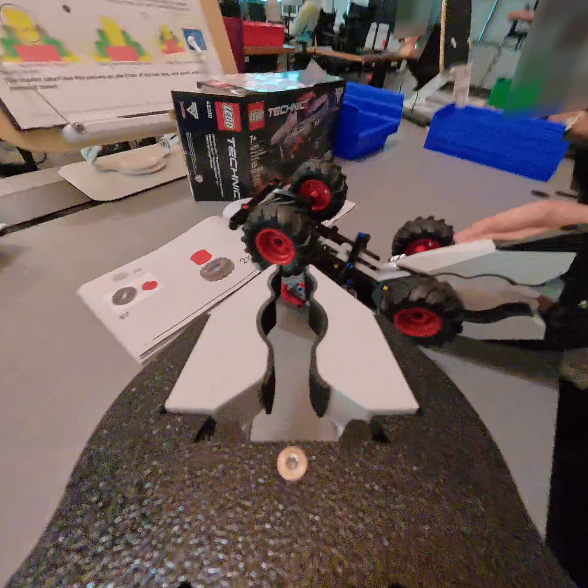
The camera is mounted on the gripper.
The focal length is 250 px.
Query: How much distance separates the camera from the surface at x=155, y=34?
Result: Approximately 33.1cm.
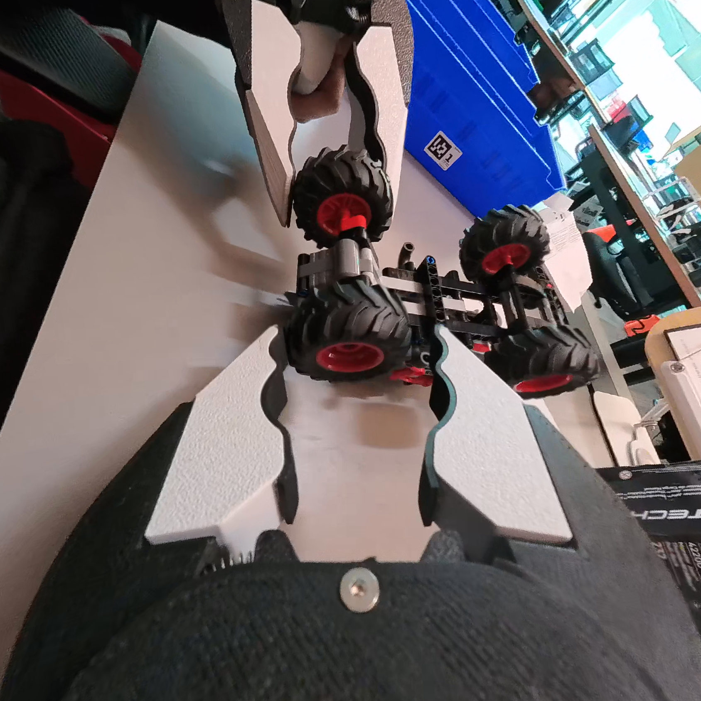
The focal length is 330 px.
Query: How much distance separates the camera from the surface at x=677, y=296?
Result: Approximately 145.6cm.
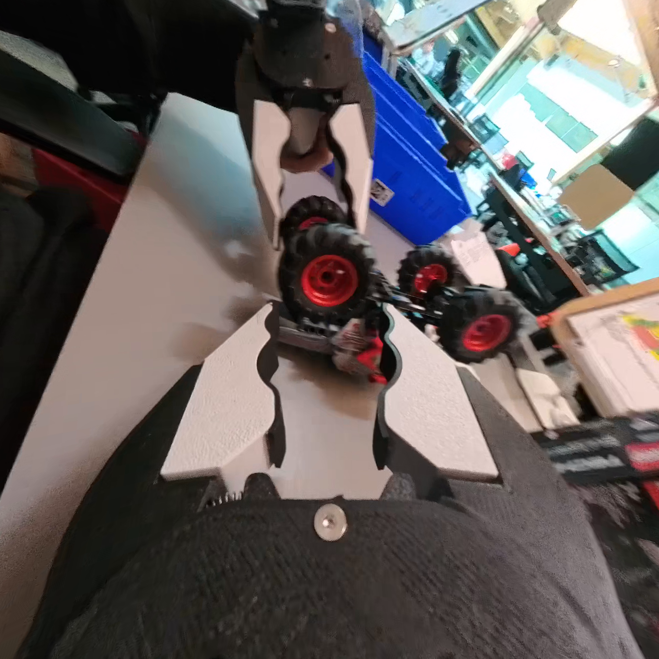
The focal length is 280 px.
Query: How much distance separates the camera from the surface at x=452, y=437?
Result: Approximately 6.9cm.
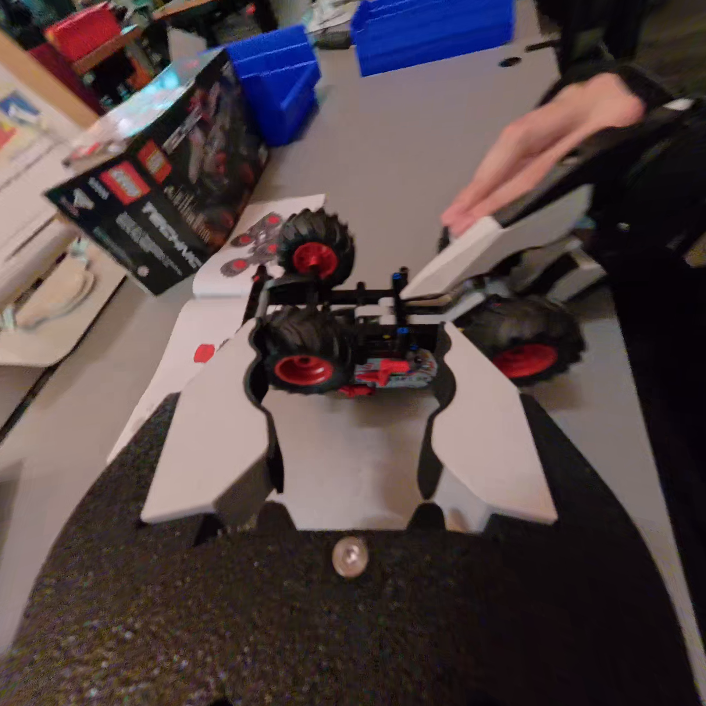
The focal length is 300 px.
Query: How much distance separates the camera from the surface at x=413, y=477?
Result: Approximately 7.3cm.
